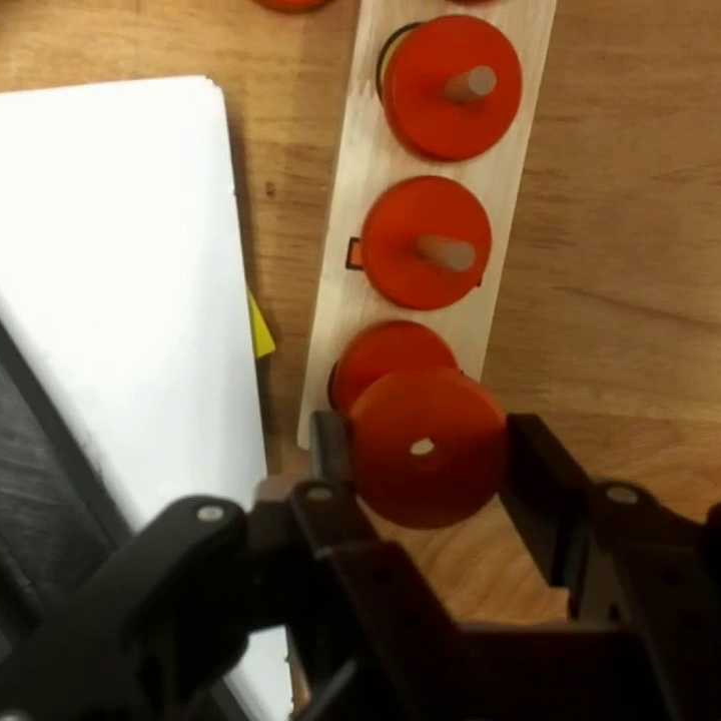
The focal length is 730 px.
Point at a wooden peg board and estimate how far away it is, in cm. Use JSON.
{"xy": [375, 161], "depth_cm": 20.5}
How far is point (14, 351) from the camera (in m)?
0.191
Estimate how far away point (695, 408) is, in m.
0.245
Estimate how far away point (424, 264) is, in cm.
20.4
